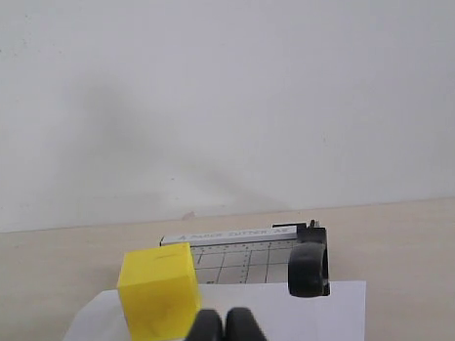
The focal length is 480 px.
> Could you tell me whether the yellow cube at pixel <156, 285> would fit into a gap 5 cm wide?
No.
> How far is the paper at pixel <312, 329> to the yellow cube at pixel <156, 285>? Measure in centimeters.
13.2
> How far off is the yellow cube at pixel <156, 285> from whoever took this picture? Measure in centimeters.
39.1
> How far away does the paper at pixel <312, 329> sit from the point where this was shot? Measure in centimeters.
39.1
